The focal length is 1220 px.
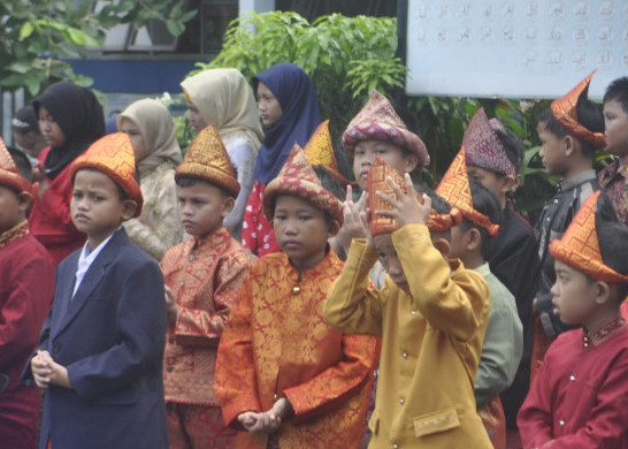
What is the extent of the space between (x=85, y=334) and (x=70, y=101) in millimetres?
2335

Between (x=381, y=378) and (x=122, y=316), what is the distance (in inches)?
43.7

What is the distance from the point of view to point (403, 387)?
4323 millimetres

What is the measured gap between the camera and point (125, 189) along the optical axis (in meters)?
5.09

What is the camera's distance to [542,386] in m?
4.24

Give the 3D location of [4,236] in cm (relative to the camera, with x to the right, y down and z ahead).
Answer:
(-145, 6, 577)

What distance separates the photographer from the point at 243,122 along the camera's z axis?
715 centimetres

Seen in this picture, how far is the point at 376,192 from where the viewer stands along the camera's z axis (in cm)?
402

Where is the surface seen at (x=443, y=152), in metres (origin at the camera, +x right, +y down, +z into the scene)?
(0.83, -0.46, 7.88)

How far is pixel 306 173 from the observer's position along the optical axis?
492 centimetres

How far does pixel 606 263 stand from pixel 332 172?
6.29 feet

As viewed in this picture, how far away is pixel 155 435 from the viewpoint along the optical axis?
194 inches

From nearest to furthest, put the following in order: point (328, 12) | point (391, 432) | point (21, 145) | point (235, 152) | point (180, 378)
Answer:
point (391, 432) → point (180, 378) → point (235, 152) → point (21, 145) → point (328, 12)

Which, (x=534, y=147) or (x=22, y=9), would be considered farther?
(x=22, y=9)

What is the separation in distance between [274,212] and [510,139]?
171 cm

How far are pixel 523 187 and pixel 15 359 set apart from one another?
343cm

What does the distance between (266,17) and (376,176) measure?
4.52m

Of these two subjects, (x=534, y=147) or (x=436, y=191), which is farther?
(x=534, y=147)

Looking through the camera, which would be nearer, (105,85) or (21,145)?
(21,145)

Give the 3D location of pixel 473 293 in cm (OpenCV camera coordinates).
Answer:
(55, 24, 423)

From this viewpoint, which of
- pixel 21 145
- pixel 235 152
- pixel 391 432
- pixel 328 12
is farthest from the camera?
pixel 328 12

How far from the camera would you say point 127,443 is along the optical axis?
486 centimetres

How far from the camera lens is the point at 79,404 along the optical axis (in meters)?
4.87
